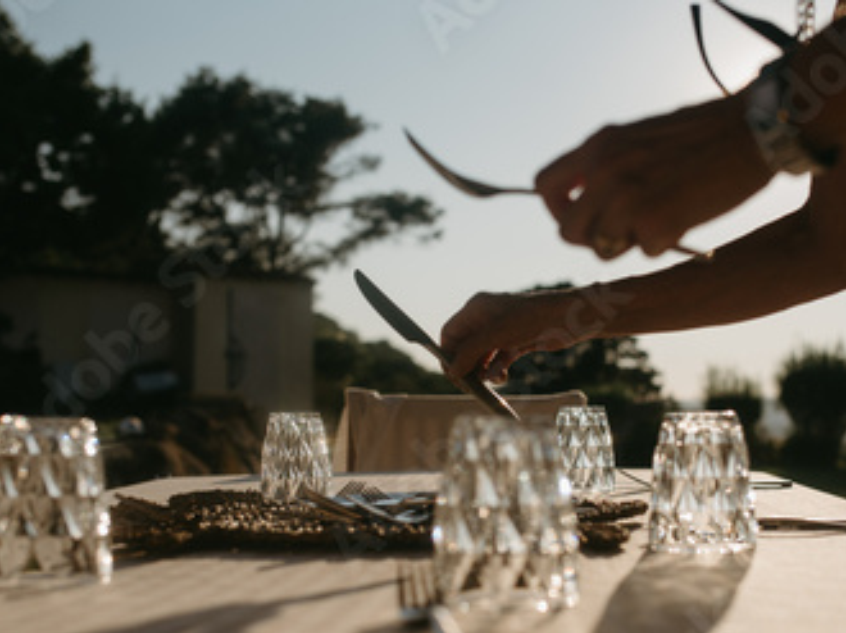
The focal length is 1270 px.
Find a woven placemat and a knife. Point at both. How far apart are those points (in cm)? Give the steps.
Woven placemat: at (306, 526), depth ≈ 86.1 cm
Knife: at (431, 347), depth ≈ 89.9 cm
Offset across the image ≈ 14.9 cm
Depth offset = 89.9 - 86.1 = 3.8 cm
Total distance = sqrt(offset across the image^2 + depth offset^2) = sqrt(14.9^2 + 3.8^2) = 15.4 cm
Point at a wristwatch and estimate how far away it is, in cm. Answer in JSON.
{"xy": [780, 124], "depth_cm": 68.1}
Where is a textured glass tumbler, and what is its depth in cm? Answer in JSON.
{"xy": [506, 518], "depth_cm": 63.3}
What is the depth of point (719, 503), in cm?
81.8
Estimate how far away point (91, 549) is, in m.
0.696
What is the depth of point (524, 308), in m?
0.919
